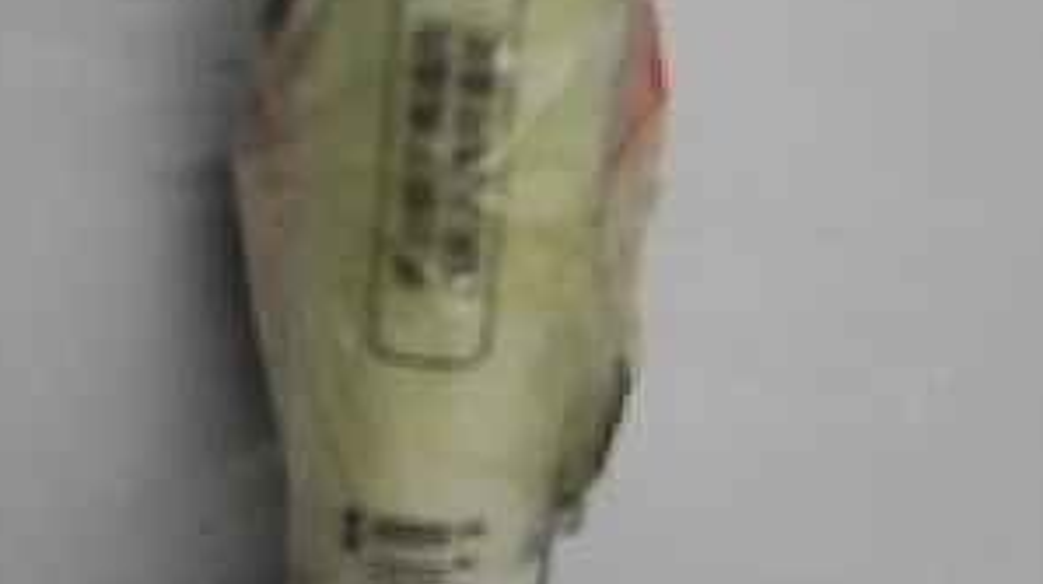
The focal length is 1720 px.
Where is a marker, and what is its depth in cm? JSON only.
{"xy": [453, 110], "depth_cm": 8.2}
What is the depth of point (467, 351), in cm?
8.5
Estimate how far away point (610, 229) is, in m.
0.089
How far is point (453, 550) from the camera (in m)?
0.087
